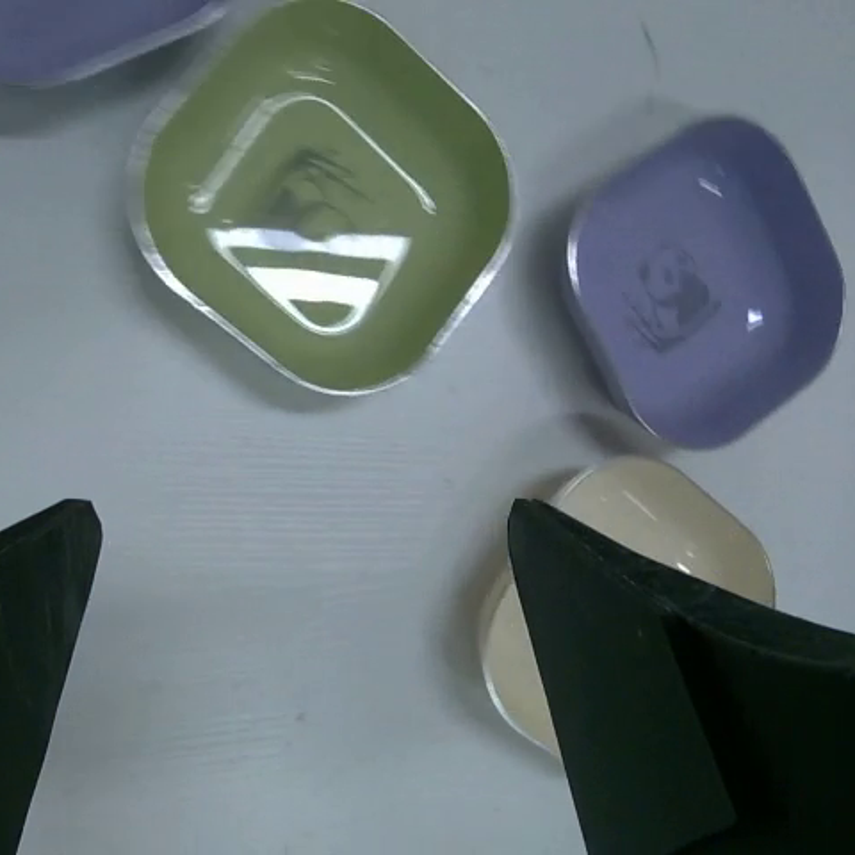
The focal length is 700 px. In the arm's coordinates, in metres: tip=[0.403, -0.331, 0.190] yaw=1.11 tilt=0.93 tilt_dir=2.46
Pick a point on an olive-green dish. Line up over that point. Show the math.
Olive-green dish: pixel (319, 196)
Where the gripper would land: (209, 478)
Offset right in the image ≈ 0.047 m
Offset up in the image ≈ 0.125 m
Image right, in the arm's axes = (cos(yaw), sin(yaw)) = (cos(1.11), sin(1.11)) = (0.445, 0.896)
Image up, in the arm's axes = (-sin(yaw), cos(yaw)) = (-0.896, 0.445)
Move = offset right × image right + offset up × image up = 0.047 × (0.445, 0.896) + 0.125 × (-0.896, 0.445) = (-0.091, 0.098) m
Goal = tip + move = (0.403, -0.331) + (-0.091, 0.098) = (0.312, -0.233) m
Length of the move = √((-0.091)² + 0.098²) = 0.134 m
Lined up to begin with (within 0.02 m)? 0.134 ≥ 0.02, so no
